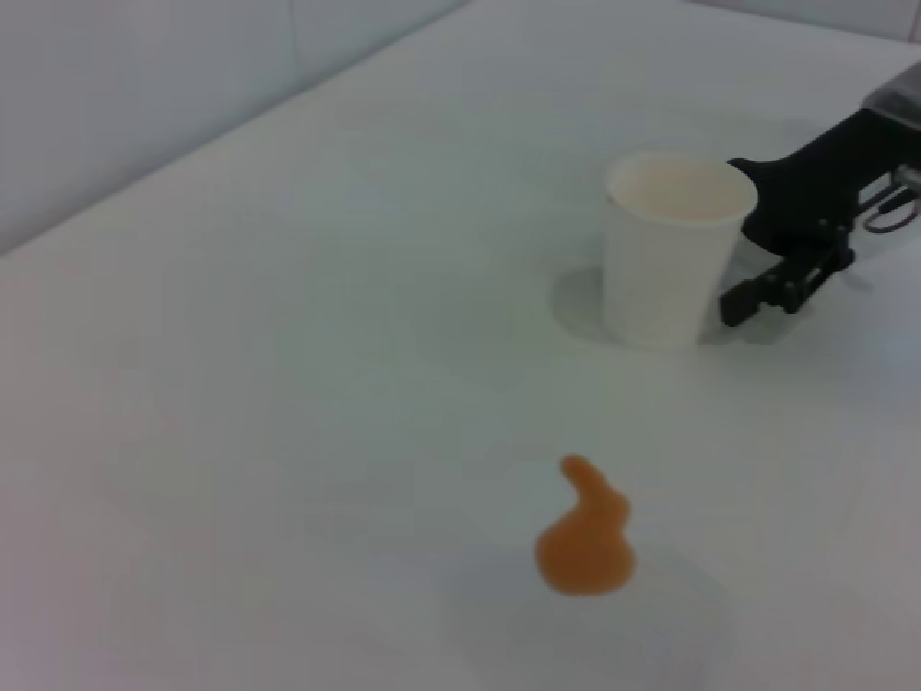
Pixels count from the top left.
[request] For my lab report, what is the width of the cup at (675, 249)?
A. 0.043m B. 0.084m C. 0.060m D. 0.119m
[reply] C.
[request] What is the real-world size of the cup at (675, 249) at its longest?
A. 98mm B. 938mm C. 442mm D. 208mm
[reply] A.
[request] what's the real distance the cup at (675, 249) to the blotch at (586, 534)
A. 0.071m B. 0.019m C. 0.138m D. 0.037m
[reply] C.
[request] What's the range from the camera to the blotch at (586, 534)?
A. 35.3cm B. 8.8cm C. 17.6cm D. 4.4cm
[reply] A.
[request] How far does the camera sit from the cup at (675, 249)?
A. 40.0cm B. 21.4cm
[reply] A.
